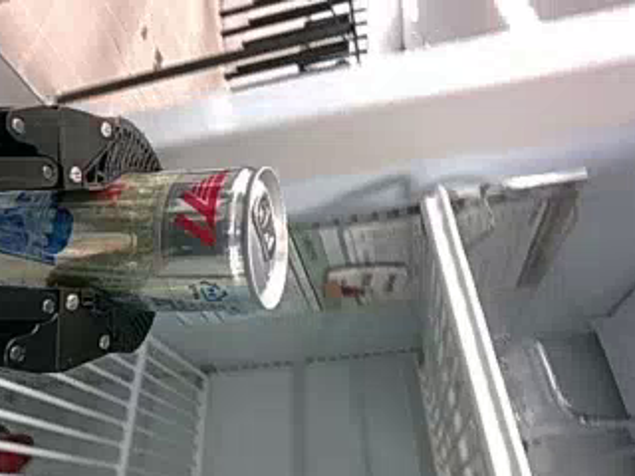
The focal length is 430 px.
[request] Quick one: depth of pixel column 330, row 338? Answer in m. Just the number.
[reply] 0.483
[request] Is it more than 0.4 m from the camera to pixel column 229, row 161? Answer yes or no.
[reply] no
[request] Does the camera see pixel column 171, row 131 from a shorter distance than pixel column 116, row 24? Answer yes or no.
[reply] yes
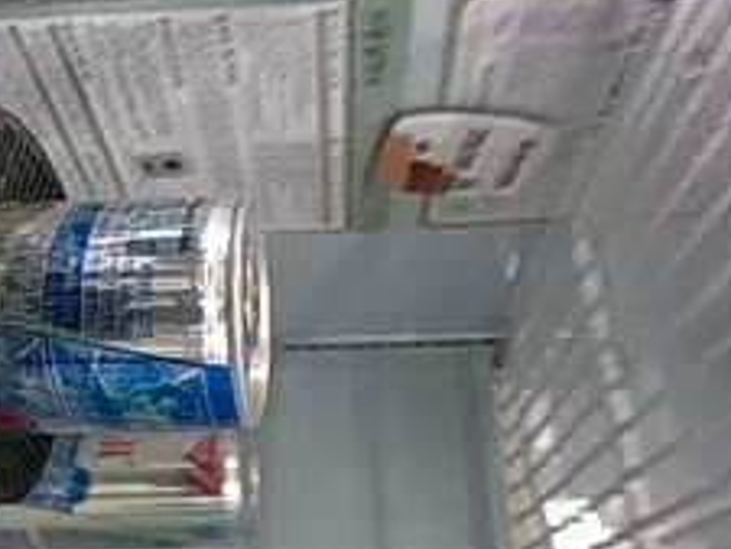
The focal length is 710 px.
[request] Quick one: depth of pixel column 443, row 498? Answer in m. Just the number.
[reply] 0.451
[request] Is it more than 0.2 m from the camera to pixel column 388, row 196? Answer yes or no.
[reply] yes
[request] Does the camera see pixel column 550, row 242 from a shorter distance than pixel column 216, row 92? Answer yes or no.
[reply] no
